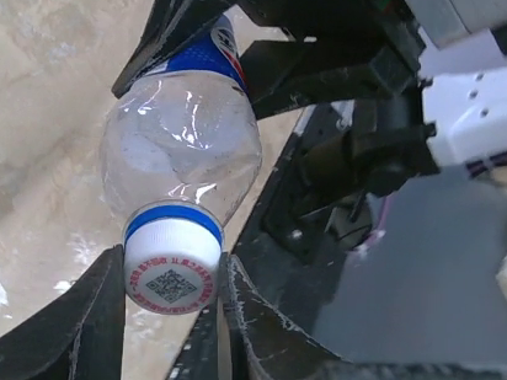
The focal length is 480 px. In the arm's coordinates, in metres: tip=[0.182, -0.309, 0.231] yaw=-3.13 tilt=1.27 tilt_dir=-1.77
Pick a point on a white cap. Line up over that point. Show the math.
White cap: at (171, 240)
Spot straight below the gripper: (170, 258)
Gap right in the image ~ -0.010 m
Gap up in the image ~ 0.001 m
Image right, in the arm's axes = (cos(yaw), sin(yaw)) = (cos(-3.13), sin(-3.13)) = (-1.000, -0.012)
Image up, in the arm's axes = (-sin(yaw), cos(yaw)) = (0.012, -1.000)
Move = gap right * image right + gap up * image up = -0.010 * (-1.000, -0.012) + 0.001 * (0.012, -1.000) = (0.010, -0.001) m
Goal = tip + move = (0.182, -0.309) + (0.010, -0.001) = (0.192, -0.310) m
Length of the move = sqrt(0.010**2 + (-0.001)**2) = 0.010 m
Lined up already (within 0.02 m)? 0.010 < 0.02, so yes
